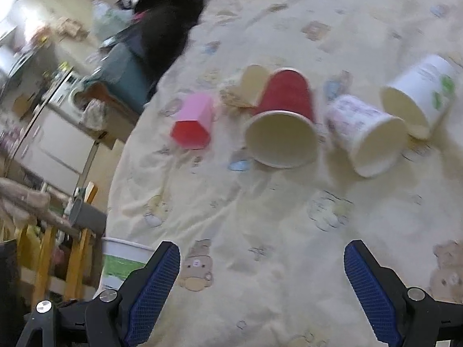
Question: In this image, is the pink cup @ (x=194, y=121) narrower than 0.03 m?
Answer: nope

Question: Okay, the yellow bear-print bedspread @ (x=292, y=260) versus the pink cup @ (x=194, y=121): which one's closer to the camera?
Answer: Going with the yellow bear-print bedspread.

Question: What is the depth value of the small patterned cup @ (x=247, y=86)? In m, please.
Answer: Somewhere near 0.35 m.

